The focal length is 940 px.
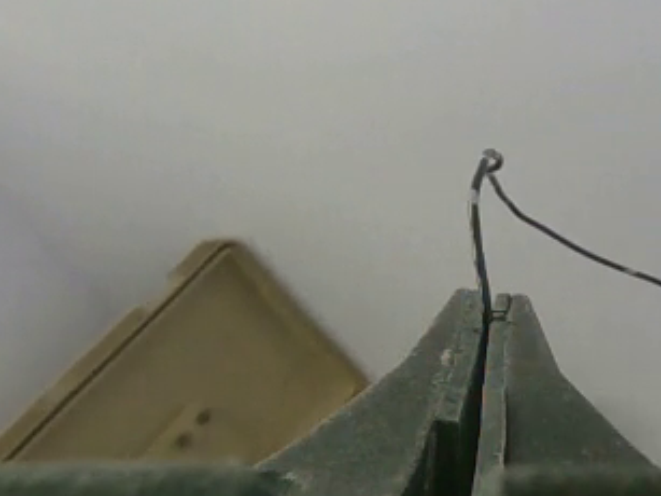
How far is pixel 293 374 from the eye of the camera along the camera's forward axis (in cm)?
104.5

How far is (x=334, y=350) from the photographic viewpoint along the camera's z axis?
1037mm

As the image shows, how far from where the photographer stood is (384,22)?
0.767 meters

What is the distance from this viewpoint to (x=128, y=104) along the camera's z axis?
37.38 inches

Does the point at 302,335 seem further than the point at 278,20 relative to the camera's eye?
Yes

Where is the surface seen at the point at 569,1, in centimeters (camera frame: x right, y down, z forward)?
(18.0, -18.7, 68.2)

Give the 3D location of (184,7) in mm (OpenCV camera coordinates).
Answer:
(-123, -210, 848)

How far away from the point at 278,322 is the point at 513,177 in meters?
0.344

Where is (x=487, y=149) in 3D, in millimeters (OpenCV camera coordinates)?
(133, -83, 779)

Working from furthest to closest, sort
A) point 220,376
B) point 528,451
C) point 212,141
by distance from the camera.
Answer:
point 220,376
point 212,141
point 528,451

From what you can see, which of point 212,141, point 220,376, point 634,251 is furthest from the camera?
point 220,376

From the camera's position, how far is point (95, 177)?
1035mm

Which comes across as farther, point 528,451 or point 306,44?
point 306,44

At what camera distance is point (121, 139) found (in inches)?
38.66

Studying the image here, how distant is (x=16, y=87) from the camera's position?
100.3 cm

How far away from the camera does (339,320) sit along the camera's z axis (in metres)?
1.007

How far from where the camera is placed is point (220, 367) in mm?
1002

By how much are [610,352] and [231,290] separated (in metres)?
0.397

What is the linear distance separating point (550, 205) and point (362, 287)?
239mm

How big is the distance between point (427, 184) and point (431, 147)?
41mm

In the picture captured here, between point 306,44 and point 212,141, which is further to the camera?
point 212,141

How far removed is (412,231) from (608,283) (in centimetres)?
19.1

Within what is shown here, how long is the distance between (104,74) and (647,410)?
61.5 cm
